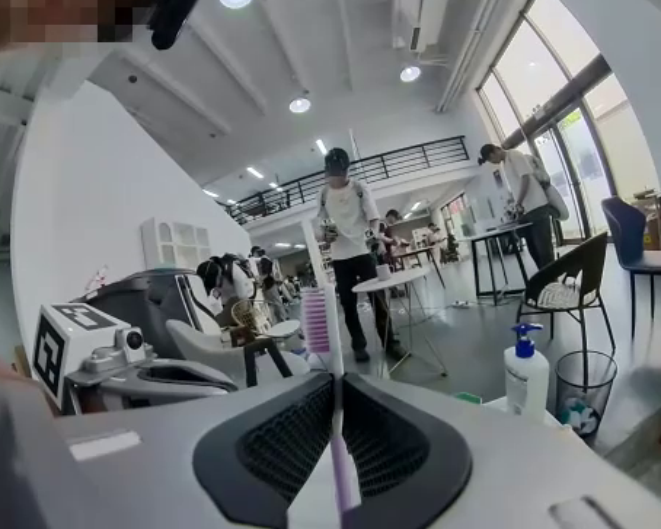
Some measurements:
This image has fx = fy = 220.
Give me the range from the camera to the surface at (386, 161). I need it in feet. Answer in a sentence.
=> In this image, the depth of the surface at (386, 161) is roughly 19.5 feet.
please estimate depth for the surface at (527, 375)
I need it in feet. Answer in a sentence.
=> The distance between the camera and the surface at (527, 375) comes out to 0.8 feet.
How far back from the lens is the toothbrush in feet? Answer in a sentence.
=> From the lens, the toothbrush is about 0.4 feet away.
